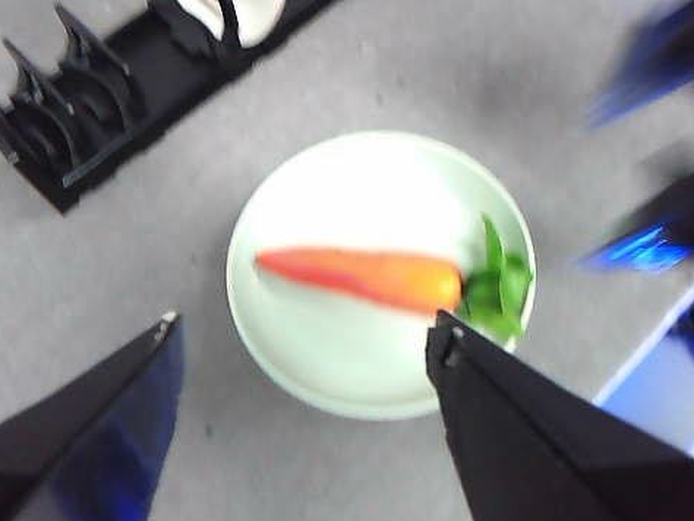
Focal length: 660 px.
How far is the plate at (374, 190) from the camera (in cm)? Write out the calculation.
Actual size ≈ 20.3 cm
Opposite edges: (283, 388), (452, 147)
Apparent size = √((452 - 283)² + (388 - 147)²) = 294 px
Distance from the camera = focal length × actual size / apparent size = 660 × 20.3 / 294 = 45.6 cm
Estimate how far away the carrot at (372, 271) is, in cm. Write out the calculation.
Actual size ≈ 12.1 cm
Opposite edges: (285, 249), (460, 294)
Apparent size = √((460 - 285)² + (294 - 249)²) = 181 px
Distance from the camera = focal length × actual size / apparent size = 660 × 12.1 / 181 = 44.1 cm
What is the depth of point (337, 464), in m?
0.408
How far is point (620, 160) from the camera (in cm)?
48.2
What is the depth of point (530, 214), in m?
0.471
